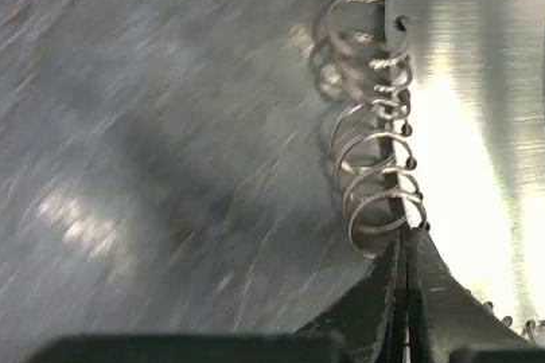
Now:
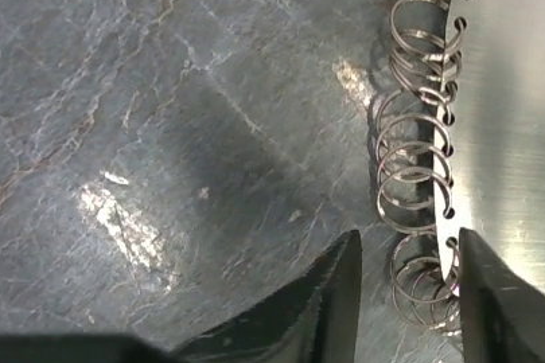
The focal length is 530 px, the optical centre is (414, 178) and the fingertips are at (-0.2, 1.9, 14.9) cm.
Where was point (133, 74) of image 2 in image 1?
[3, 156]
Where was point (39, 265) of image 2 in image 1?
out of view
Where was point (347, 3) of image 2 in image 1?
[247, 37]
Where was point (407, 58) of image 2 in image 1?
[352, 65]
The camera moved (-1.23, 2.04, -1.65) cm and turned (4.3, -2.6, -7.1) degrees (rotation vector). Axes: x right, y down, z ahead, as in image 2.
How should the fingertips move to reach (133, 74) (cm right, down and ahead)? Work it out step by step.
Match in image 1: (3, 156)
Lens distortion: small
Corrected for the turn = (3, 156) rotated by (-4.3, 2.6, 7.1) degrees = (45, 148)
Parallax in x = 45 − 133 = -88 px
Pixels from centre = 45 − 414 = -369 px
Depth = (focal length × move right − pixels from centre × move ahead) / parallax = (530 × (-1.23) − (-369) × (-1.65)) / (-88) = (-651.9 − 608.85) / (-88) = -1260.75 / (-88) = 14.3 cm
Right of the camera = (x − centre x) × depth / focal length = (133 − 414) × 14.3 / 530 = -7.6 cm
Down from the camera = (y − centre y) × depth / focal length = (74 − 178) × 14.3 / 530 = -2.8 cm
From the fingertips = (right, down, depth) − fingertips = (-7.6, -2.8, 14.3) − (-0.2, 1.9, 14.9) = (-7.4, -4.7, -0.6) cm
Between the fingers? no
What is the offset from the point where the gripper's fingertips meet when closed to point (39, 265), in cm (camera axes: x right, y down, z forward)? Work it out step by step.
Match in image 1: out of view, so can't triangulate
Estimated depth ≈ 13.4 cm
Right of the camera = (x − centre x) × depth / focal length = (39 − 414) × 13.4 / 530 = -9.5 cm
Down from the camera = (y − centre y) × depth / focal length = (265 − 178) × 13.4 / 530 = 2.2 cm
From the fingertips = (right, down, depth) − fingertips = (-9.5, 2.2, 13.4) − (-0.2, 1.9, 14.9) = (-9.3, 0.3, -1.5) cm
Between the fingers? no
